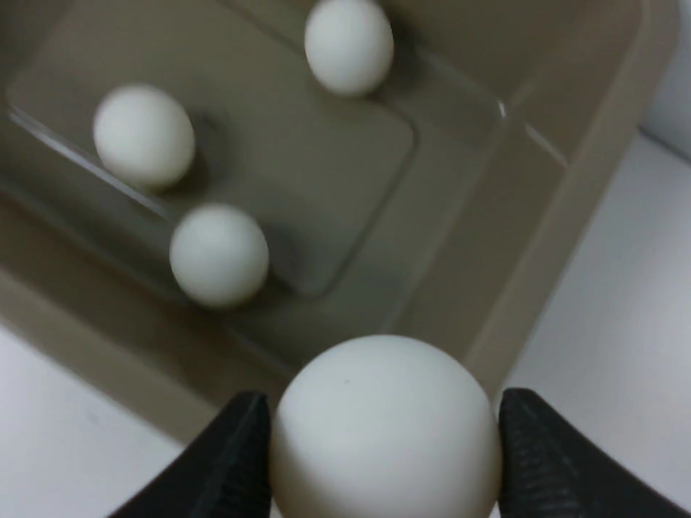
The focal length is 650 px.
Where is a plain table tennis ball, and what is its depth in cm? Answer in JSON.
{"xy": [349, 33], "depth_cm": 27.8}
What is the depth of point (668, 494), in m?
0.29
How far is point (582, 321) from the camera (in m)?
0.30
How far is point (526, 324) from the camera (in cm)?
20.5
